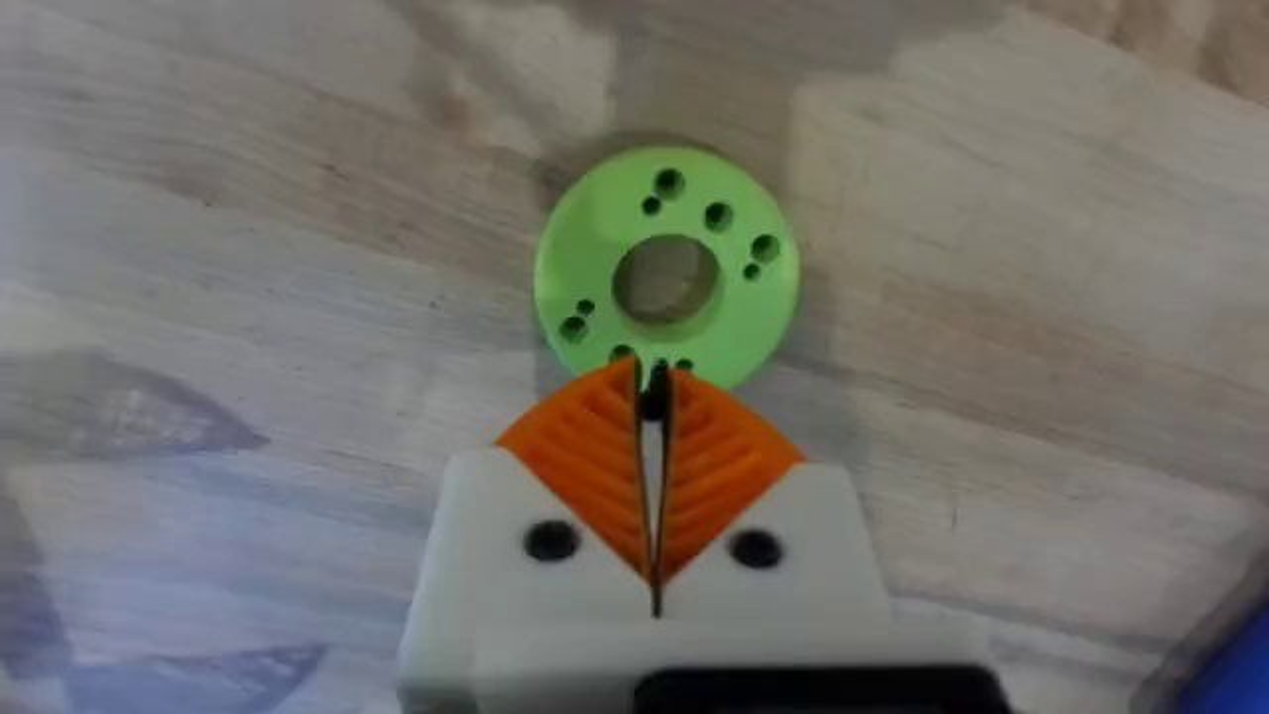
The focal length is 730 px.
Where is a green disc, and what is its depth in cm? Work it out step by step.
Location: (659, 191)
Edges: (538, 250), (797, 277)
Size in the image = sqrt((797 - 538)^2 + (277 - 250)^2) = 260 px
Physical size: about 8.5 cm
Distance = focal length * physical size / size in the image = 730 * 8.5 / 260 = 23.9 cm
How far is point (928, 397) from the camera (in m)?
0.285
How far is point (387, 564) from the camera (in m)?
0.298
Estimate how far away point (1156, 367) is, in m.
0.288
